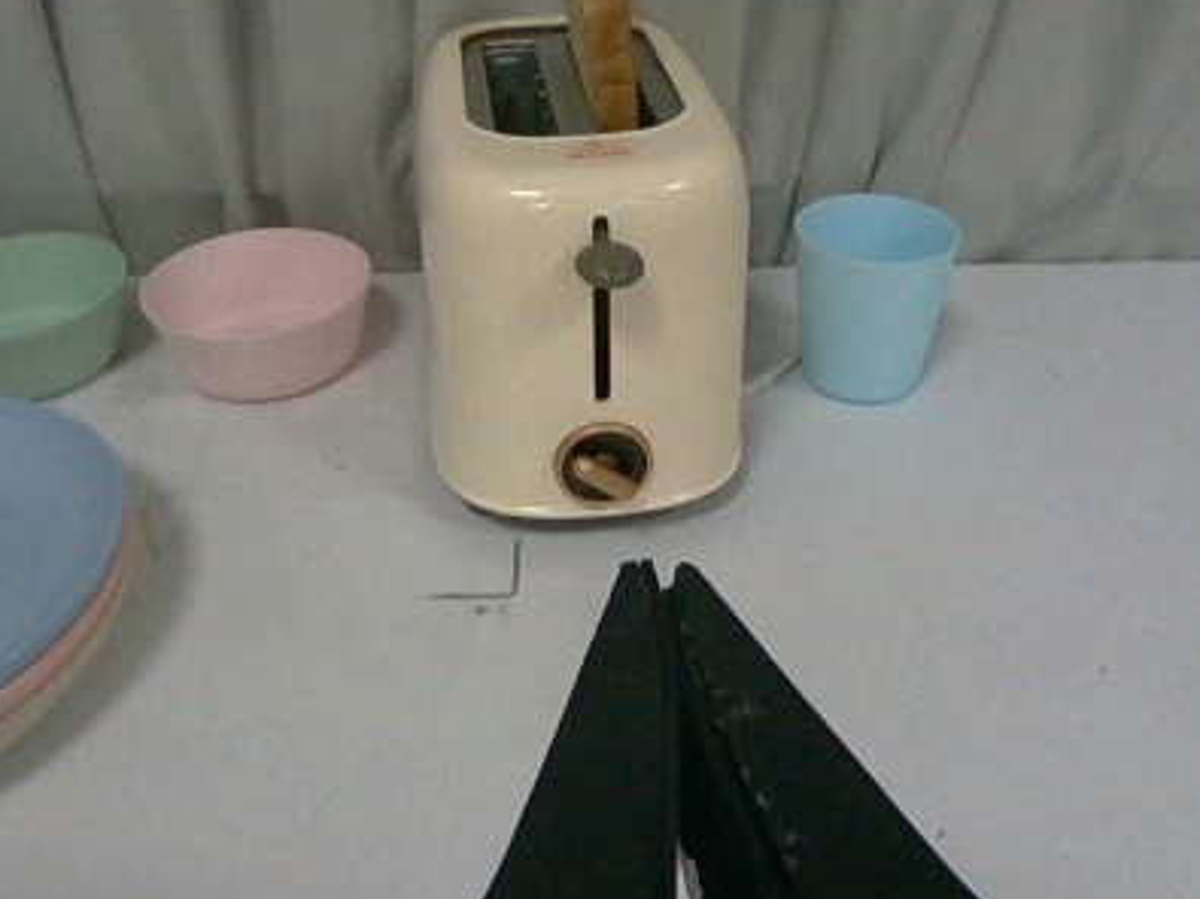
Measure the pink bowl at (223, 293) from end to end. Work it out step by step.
True size ≈ 11.2 cm
Edges: (147, 314), (363, 314)
Size in pixels = 363 − 147 = 216 px
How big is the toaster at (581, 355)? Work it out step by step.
True size ≈ 18.3 cm
Edges: (581, 86), (581, 517)
Size in pixels = 517 − 86 = 431 px
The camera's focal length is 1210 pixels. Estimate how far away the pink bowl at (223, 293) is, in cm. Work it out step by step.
Depth = focal length × true size ÷ size in pixels = 1210 × 11.2 ÷ 216 = 62.7 cm
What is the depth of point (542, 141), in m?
0.468
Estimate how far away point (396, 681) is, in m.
0.441
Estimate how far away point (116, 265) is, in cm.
66.0
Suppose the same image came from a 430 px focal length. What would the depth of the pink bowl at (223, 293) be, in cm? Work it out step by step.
Depth = focal length × true size ÷ size in pixels = 430 × 11.2 ÷ 216 = 22.3 cm
